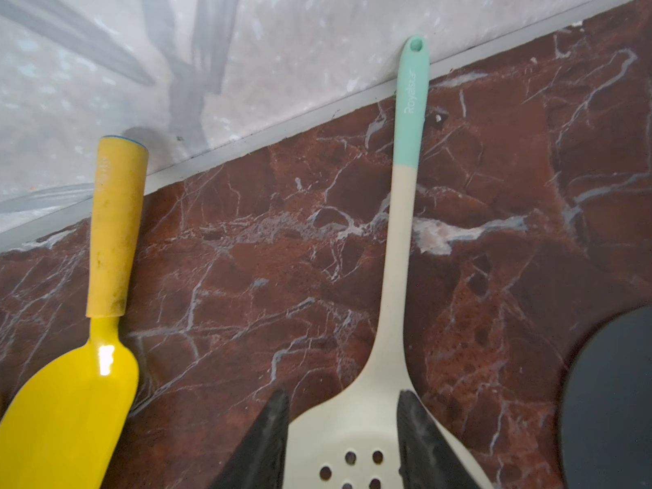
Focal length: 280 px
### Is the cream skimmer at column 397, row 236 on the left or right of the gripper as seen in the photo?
right

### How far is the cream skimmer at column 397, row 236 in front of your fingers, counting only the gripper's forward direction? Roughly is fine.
roughly 7 centimetres

